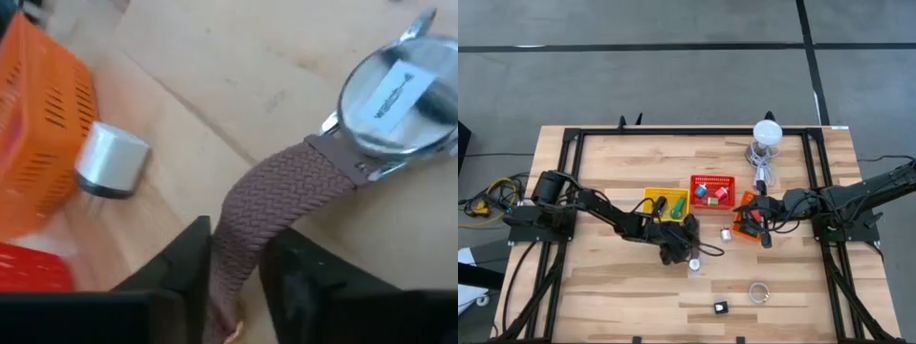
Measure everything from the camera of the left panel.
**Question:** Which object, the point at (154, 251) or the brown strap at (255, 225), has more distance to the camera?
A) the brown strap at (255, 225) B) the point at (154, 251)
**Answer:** B) the point at (154, 251)

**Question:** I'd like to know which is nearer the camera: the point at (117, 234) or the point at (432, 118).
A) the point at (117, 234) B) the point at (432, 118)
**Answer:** B) the point at (432, 118)

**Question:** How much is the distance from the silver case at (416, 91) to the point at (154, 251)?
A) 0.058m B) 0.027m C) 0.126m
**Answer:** C) 0.126m

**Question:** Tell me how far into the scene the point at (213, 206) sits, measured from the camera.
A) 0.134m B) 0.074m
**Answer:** A) 0.134m

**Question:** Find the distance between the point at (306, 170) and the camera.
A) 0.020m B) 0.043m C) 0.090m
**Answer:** C) 0.090m

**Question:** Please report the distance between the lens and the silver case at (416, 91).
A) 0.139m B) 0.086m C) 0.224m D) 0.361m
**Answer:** B) 0.086m

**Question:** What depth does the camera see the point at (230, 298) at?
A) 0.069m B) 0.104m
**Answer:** B) 0.104m

